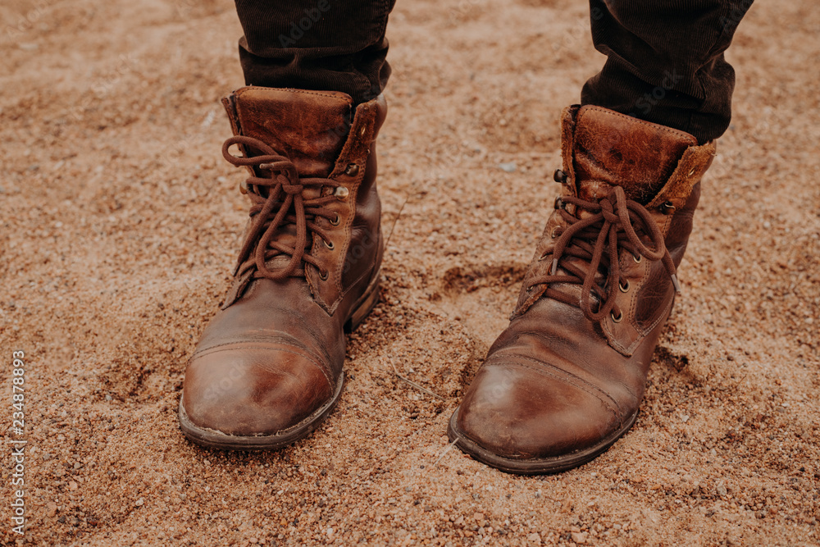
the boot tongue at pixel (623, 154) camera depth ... 52.2 cm
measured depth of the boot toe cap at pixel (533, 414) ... 50.9 cm
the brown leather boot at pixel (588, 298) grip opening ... 9.5 cm
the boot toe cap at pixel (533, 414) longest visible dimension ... 10.1 cm
